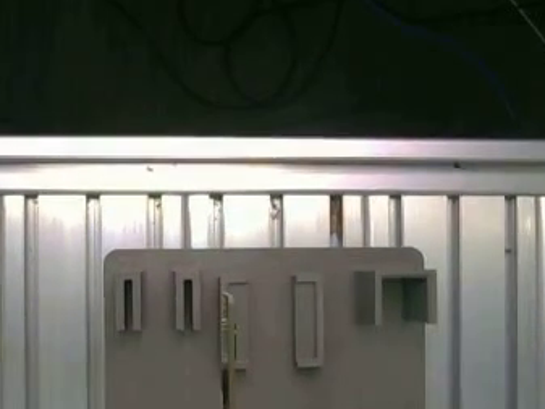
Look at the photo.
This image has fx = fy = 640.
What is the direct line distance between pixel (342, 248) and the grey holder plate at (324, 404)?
10.2 centimeters
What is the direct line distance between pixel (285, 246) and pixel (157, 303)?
9.1 centimeters
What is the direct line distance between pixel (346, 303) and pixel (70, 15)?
102.6 centimeters
